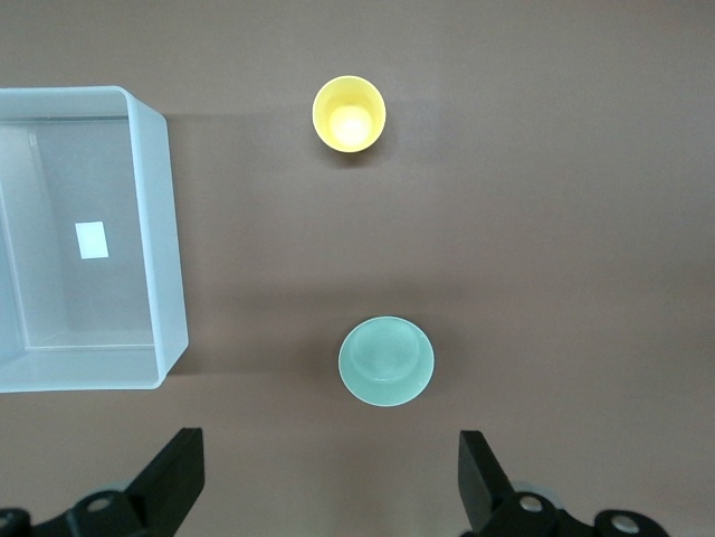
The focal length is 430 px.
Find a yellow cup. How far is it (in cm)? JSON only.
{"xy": [349, 105], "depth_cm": 52.2}
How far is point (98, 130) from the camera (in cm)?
52.8
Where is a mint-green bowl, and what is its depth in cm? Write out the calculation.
Position in the image: (385, 360)
Endpoints: (339, 361), (434, 361)
Span in the image = 434 - 339 = 95 px
Actual span ~ 12.5 cm
Distance = focal length * actual span / span in the image = 430 * 12.5 / 95 = 56.6 cm
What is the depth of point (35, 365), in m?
0.537
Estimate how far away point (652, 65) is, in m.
0.522
